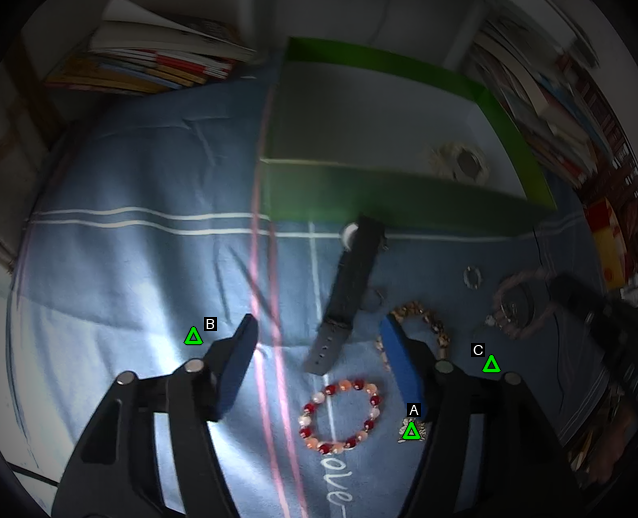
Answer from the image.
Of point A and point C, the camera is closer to point A.
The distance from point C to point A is 10.4 centimetres.
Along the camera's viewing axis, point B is 15.3 centimetres out.
